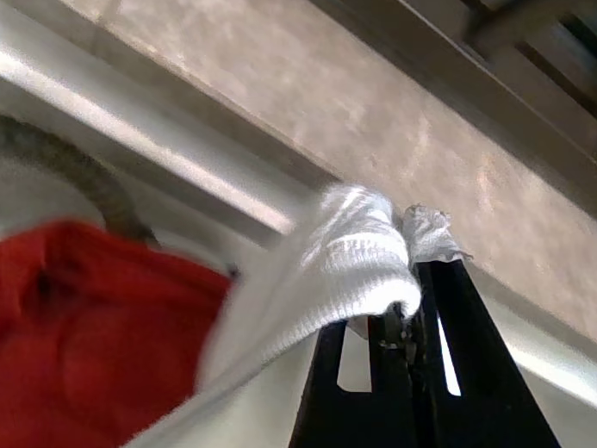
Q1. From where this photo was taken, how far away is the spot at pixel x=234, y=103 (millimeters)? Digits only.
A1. 336

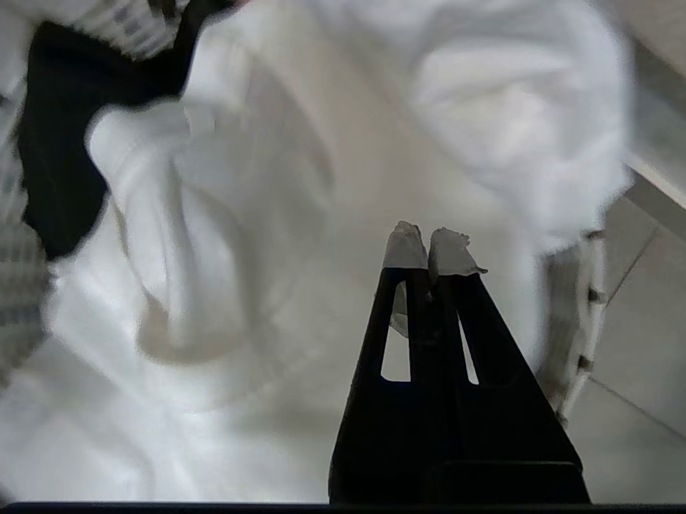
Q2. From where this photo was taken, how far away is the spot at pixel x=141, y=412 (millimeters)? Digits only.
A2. 249

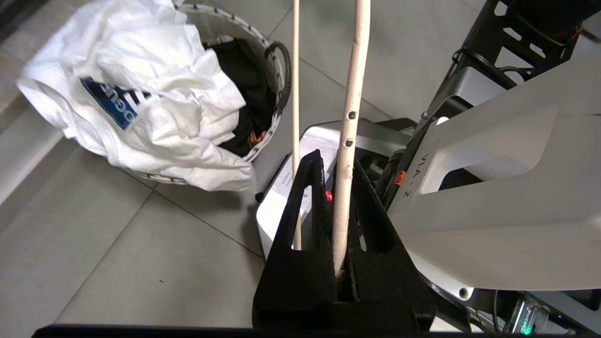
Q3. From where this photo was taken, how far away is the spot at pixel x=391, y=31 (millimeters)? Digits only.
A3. 1144

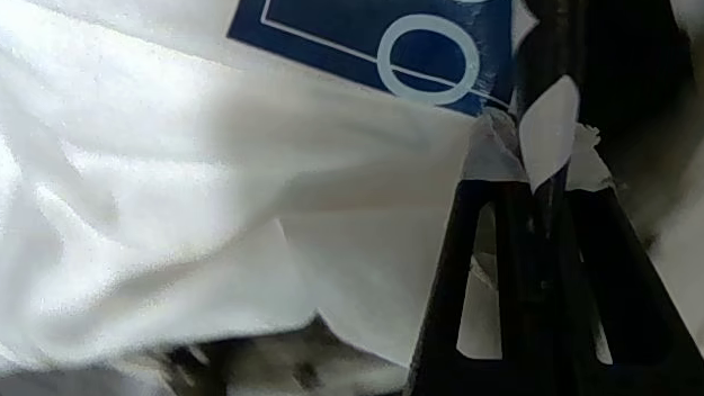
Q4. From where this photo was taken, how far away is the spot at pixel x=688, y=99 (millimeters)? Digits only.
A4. 220

